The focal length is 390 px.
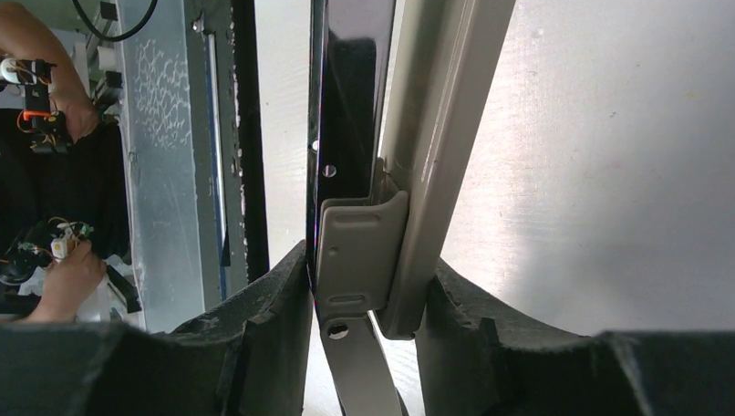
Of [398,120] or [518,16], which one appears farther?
[518,16]

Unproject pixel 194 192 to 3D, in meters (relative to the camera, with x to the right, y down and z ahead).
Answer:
(-0.197, -0.017, 0.446)

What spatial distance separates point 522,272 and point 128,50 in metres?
0.733

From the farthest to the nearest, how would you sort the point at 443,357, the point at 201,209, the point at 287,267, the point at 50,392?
1. the point at 201,209
2. the point at 287,267
3. the point at 443,357
4. the point at 50,392

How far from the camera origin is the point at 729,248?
110 mm

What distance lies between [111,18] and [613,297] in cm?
86.4

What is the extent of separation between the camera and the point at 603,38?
0.423 feet

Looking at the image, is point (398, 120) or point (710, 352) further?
point (398, 120)

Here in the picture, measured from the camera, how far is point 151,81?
0.553 meters

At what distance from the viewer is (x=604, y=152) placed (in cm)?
13.1

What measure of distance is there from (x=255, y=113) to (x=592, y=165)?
10.62 inches

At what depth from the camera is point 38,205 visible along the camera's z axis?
0.842m

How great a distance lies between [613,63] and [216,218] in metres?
0.367

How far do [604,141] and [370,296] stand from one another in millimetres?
95

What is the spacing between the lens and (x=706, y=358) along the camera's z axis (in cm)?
3.2

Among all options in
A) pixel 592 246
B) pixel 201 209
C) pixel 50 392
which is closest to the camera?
pixel 50 392

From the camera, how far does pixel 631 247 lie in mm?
128

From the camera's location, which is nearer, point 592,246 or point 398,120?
point 398,120

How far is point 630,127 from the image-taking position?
12.5cm

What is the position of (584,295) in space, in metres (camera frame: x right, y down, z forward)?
(0.078, 0.031, 0.140)

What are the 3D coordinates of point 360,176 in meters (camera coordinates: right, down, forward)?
(-0.002, -0.007, 0.091)

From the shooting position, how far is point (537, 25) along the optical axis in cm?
14.5

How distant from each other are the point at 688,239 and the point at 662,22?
0.216ft
